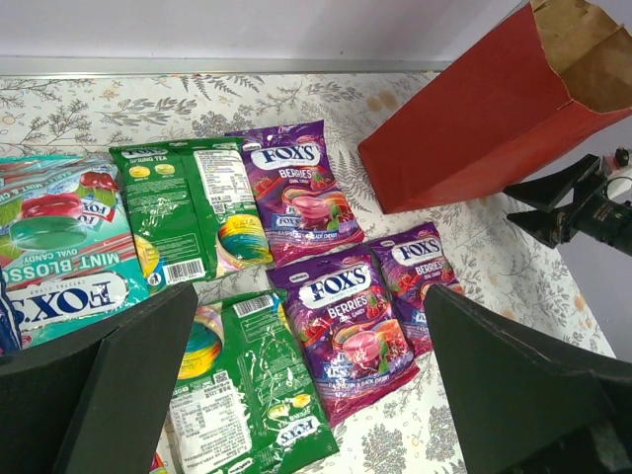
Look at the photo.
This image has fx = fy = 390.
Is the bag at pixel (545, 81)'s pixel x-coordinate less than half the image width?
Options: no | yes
no
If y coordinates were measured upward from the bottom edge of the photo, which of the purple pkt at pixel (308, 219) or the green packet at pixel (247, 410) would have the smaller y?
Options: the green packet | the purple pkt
the green packet
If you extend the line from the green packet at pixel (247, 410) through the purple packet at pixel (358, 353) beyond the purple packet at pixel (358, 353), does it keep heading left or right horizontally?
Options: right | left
right
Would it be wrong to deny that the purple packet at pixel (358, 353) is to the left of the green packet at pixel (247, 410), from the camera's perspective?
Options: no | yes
no
